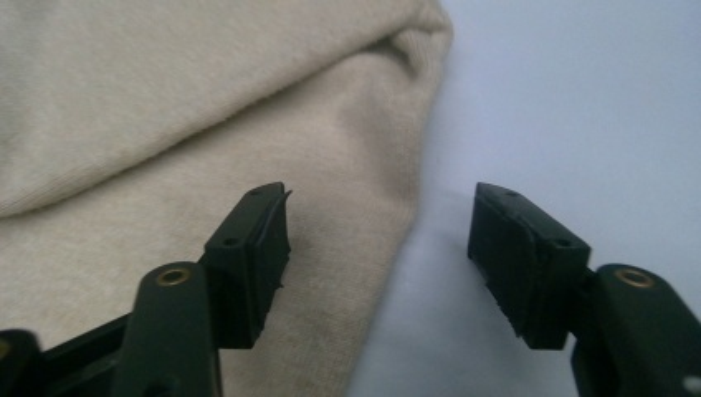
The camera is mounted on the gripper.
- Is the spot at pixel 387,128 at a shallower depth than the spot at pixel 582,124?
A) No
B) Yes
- B
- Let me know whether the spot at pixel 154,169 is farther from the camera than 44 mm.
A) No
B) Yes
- B
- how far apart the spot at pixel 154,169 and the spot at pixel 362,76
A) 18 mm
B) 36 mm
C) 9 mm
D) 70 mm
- D
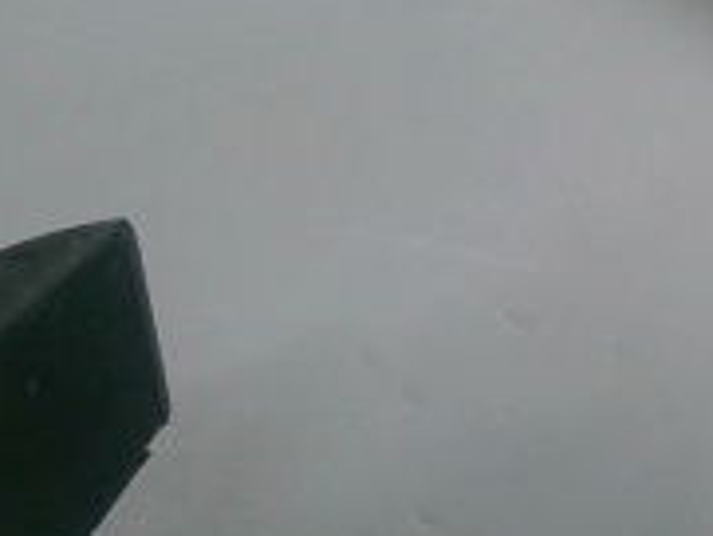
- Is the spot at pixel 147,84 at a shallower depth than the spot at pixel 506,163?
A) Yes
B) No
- B
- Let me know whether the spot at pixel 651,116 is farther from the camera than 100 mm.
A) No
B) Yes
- B
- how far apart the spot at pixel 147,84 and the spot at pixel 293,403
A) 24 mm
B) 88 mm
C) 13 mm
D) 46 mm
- B
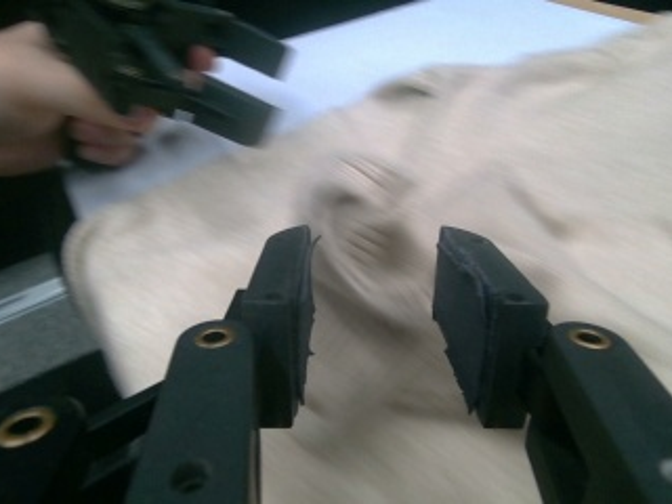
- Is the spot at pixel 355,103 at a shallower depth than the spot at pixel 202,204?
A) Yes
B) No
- B
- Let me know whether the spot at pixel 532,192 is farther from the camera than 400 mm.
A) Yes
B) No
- B
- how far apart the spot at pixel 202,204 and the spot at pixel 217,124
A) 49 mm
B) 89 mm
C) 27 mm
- A
